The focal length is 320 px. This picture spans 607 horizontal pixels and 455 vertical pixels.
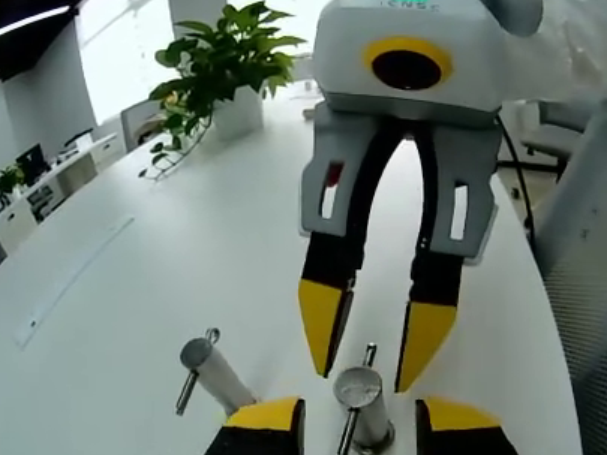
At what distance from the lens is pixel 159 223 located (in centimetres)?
45.6

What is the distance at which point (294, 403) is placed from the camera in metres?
0.098

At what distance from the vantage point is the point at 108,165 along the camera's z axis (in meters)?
2.706

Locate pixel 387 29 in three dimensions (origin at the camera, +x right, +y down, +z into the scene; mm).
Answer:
(22, -61, 80)

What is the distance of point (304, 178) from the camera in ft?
0.504

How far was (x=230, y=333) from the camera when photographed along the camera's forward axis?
0.242 meters

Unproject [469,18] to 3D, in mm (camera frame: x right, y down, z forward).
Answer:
(45, -65, 70)

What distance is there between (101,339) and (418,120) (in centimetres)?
33.5

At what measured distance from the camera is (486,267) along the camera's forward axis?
23.9 cm

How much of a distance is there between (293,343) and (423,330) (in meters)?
0.117

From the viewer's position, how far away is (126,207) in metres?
0.573

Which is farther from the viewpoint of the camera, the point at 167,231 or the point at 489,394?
the point at 167,231

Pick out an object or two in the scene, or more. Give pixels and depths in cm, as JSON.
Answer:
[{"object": "potted plant", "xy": [222, 63], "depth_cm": 70.0}]

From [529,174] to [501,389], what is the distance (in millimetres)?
2292

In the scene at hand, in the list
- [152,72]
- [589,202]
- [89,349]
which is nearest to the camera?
[589,202]

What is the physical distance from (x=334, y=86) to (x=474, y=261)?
0.317 feet

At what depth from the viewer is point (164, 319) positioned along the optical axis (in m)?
0.272

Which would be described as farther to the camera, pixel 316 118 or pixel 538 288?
pixel 538 288
